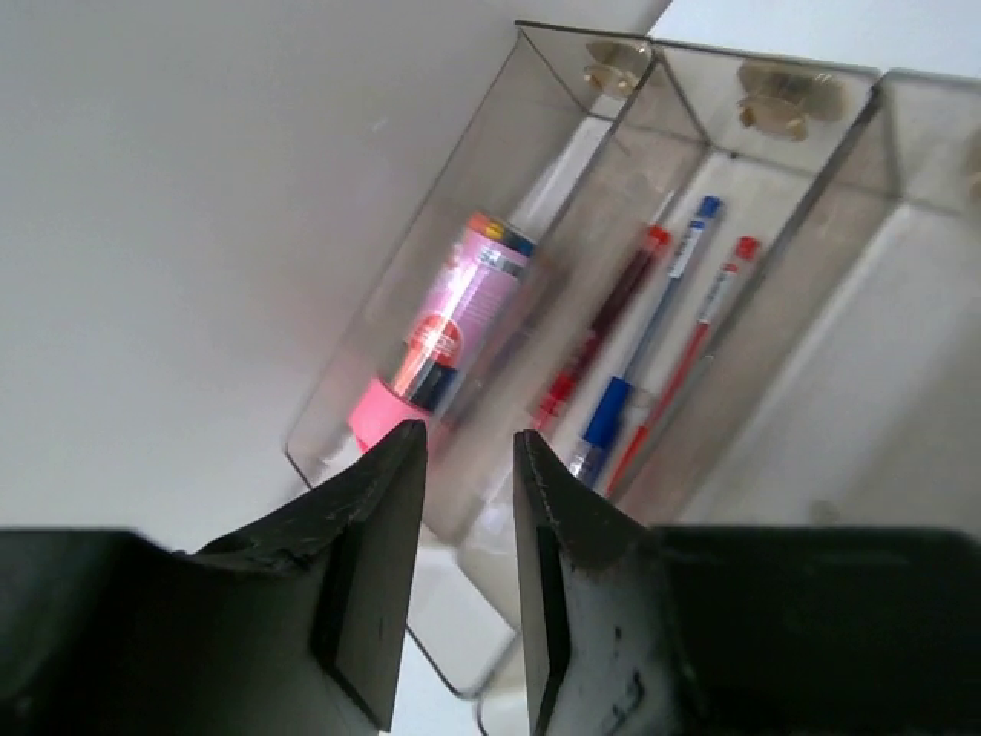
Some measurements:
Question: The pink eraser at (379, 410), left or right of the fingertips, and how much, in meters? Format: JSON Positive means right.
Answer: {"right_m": -0.047}

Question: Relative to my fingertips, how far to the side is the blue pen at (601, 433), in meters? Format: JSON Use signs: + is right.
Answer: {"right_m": 0.051}

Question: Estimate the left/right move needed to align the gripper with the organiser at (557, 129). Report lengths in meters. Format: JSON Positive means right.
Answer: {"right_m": 0.038}

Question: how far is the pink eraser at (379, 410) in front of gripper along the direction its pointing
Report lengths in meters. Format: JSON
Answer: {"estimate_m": 0.083}

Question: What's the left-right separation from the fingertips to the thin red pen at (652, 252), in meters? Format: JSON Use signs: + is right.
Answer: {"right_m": 0.074}

